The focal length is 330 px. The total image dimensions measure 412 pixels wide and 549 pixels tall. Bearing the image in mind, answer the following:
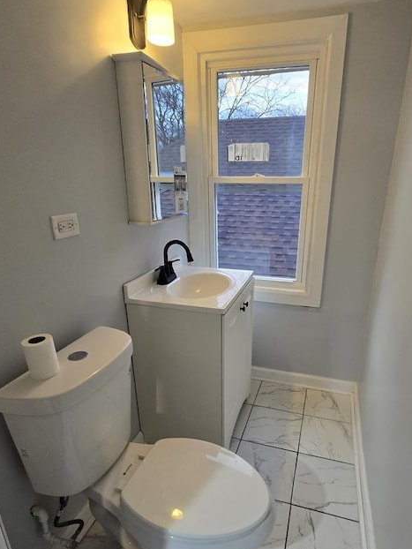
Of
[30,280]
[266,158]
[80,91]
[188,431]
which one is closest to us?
[30,280]

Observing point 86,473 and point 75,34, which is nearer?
point 86,473

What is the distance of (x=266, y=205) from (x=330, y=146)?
469 millimetres

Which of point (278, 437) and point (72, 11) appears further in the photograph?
point (278, 437)

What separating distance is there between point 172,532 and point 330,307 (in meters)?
1.51

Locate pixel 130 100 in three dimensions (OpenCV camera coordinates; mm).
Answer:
(-297, -683, 1396)

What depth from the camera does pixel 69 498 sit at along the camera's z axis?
120 centimetres

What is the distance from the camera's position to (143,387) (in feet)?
5.26

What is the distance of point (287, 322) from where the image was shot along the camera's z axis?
2091 millimetres

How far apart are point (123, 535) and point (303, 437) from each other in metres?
1.07

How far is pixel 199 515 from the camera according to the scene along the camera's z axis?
0.86 meters

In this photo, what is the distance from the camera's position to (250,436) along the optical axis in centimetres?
175

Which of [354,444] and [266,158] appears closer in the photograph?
[354,444]

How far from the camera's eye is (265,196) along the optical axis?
6.65ft

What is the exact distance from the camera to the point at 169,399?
1571 millimetres

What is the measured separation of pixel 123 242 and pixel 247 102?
3.69ft

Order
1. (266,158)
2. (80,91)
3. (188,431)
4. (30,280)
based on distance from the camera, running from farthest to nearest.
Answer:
1. (266,158)
2. (188,431)
3. (80,91)
4. (30,280)

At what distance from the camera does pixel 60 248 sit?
1.15 m

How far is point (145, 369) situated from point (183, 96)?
4.55 feet

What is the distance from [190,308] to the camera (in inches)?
55.1

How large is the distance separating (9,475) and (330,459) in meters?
1.41

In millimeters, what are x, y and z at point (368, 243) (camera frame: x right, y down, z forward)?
(909, -166, 1810)

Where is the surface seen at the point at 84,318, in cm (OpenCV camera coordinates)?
(-46, 17, 127)
